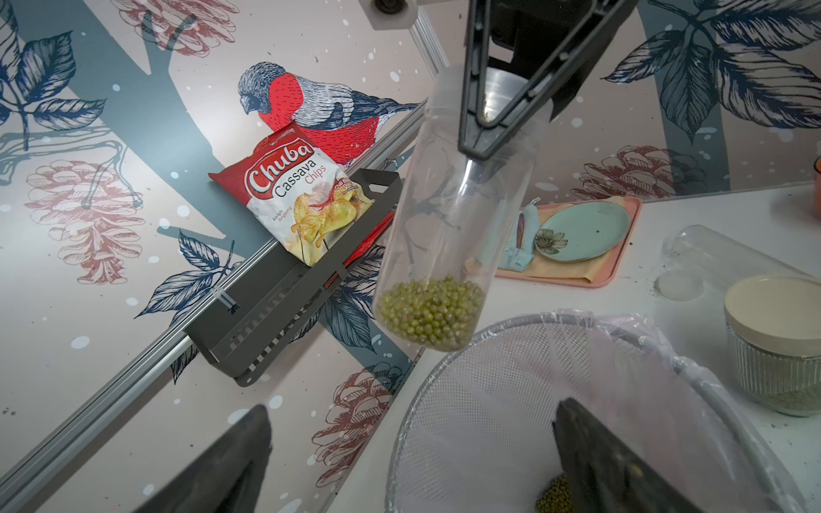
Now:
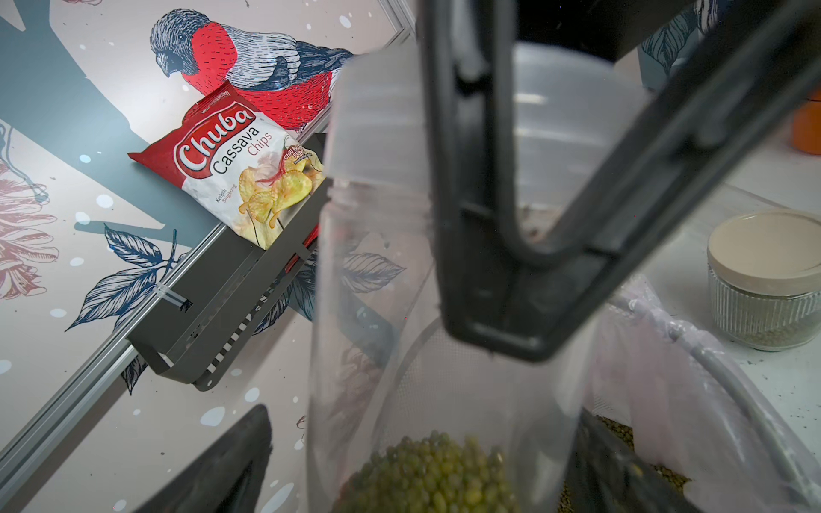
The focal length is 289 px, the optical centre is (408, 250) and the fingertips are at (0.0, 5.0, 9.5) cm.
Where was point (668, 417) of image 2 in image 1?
[678, 452]
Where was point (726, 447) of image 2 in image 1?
[720, 469]
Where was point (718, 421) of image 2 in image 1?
[714, 446]
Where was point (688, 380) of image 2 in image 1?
[690, 411]
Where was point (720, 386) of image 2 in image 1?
[716, 415]
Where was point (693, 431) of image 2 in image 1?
[698, 462]
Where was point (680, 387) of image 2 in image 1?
[684, 418]
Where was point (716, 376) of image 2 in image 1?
[713, 406]
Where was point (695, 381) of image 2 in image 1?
[695, 411]
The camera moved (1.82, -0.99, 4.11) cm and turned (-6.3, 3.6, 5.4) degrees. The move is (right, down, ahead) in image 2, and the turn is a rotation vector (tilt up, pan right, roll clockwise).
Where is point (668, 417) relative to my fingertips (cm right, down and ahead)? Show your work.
Match in image 1: (678, 452)
Lens distortion: small, but non-square pixels can throw off triangulation
Depth by eye ≈ 19.9 cm
Right of the camera ≈ 18.0 cm
Down from the camera ≈ 10.8 cm
From the fingertips = (right, down, depth) − fingertips = (18.0, 10.8, 19.9) − (0.0, 5.0, 9.5) = (18.0, 5.8, 10.4) cm
Between the fingers? no
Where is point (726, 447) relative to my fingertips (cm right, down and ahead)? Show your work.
Match in image 1: (720, 469)
Lens distortion: small
Without the rotation = (720, 469) rotated by (6.3, -3.6, -5.4) degrees = (680, 387)
Shift in y = 387 − 447 = -60 px
Pixels from centre = 387 − 250 = 137 px
Depth = (focal length × move down − pixels from centre × move ahead) ÷ shift = (289 × (-0.99) − 137 × 4.11) ÷ (-60) = (-286.11 − 563.07) ÷ (-60) = -849.18 ÷ (-60) = 14.2 cm
Right of the camera ≈ 15.7 cm
Down from the camera ≈ 9.1 cm
From the fingertips = (right, down, depth) − fingertips = (15.7, 9.1, 14.2) − (0.0, 5.0, 9.5) = (15.7, 4.1, 4.7) cm
Between the fingers? no
